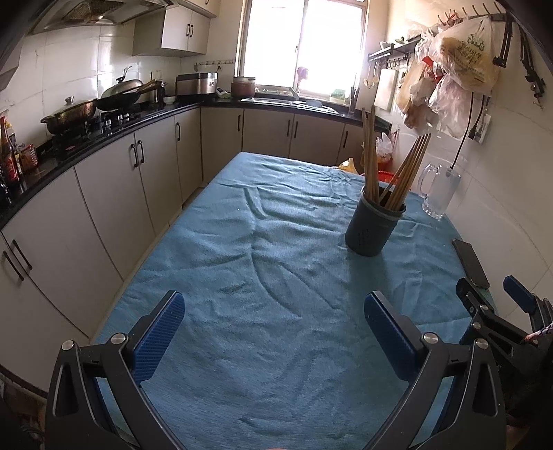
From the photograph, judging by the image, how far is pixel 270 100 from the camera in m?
1.501

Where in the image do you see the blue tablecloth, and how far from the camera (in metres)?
(277, 277), 0.293 metres

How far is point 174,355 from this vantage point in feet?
0.607

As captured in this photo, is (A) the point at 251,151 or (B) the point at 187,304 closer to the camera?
(B) the point at 187,304

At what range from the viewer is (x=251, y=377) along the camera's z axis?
0.182 metres

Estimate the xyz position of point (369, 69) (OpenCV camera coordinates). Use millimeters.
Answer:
(840, -1429, 1337)

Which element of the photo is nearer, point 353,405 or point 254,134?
point 353,405

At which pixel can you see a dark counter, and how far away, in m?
[104, 138], 0.624 m

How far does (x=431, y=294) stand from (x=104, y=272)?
120.6 cm

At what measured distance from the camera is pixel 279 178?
1.748 ft

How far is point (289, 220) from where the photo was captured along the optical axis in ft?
1.316

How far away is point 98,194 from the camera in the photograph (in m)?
0.672

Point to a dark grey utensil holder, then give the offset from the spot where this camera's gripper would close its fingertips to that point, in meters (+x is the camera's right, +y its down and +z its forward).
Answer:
(374, 225), offset (0.156, -0.043, 0.178)

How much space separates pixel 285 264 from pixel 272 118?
4.520ft

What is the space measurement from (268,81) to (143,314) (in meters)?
2.193

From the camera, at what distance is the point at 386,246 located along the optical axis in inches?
14.87

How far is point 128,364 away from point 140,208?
120.8 centimetres

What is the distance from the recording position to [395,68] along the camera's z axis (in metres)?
1.036

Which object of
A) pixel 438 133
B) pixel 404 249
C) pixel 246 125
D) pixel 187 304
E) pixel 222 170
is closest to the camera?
pixel 187 304

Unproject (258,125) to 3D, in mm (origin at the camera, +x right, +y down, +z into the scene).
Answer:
(-121, -775, 1433)
